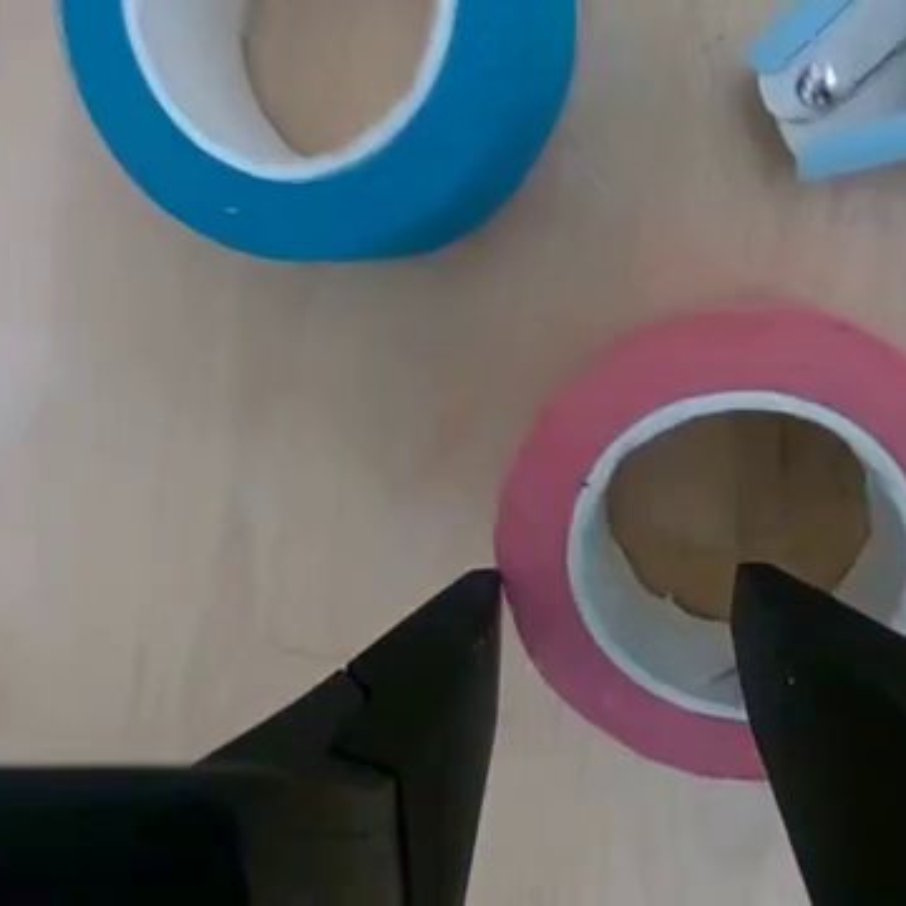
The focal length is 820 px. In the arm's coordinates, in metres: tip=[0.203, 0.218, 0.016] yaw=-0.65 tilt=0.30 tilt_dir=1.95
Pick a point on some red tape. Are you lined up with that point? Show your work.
Red tape: pixel (758, 539)
Going straight down, the gripper lands at: (615, 596)
Offset right in the image ≈ 0.019 m
Offset up in the image ≈ 0.003 m
Image right, in the arm's axes = (cos(yaw), sin(yaw)) = (cos(-0.65), sin(-0.65)) = (0.796, -0.605)
Image up, in the arm's axes = (-sin(yaw), cos(yaw)) = (0.605, 0.796)
Move = offset right × image right + offset up × image up = 0.019 × (0.796, -0.605) + 0.003 × (0.605, 0.796) = (0.017, -0.009) m
New position = tip + move = (0.203, 0.218) + (0.017, -0.009) = (0.220, 0.209) m
Length of the move = √(0.017² + (-0.009)²) = 0.019 m
Lined up (within 0.02 m)? 0.019 < 0.02, so yes
